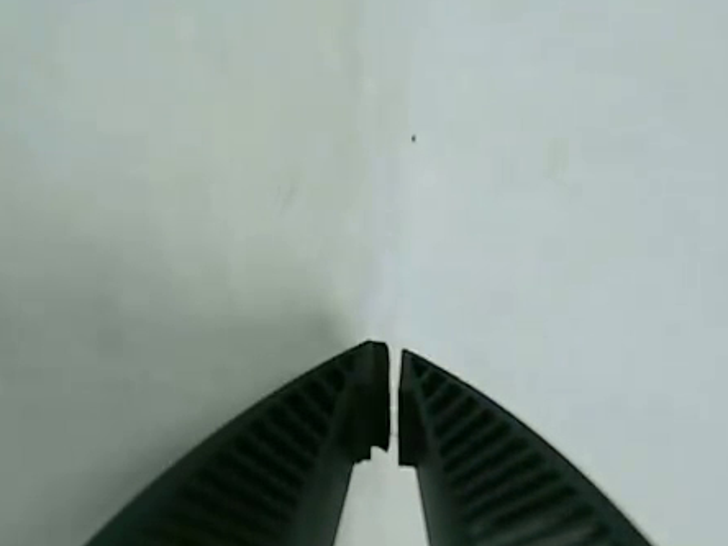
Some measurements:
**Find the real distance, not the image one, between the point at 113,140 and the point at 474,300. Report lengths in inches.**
2.8 inches

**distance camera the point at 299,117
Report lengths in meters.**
0.134 meters

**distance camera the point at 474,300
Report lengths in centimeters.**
14.4 centimeters

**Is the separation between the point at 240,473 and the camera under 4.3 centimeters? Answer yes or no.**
no

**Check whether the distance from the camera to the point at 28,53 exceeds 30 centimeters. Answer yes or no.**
no

